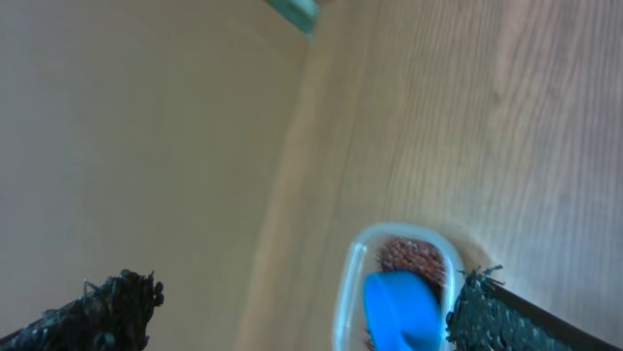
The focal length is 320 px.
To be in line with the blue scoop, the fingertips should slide 79 millimeters right.
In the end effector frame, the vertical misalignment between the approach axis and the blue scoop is 144 millimeters down.
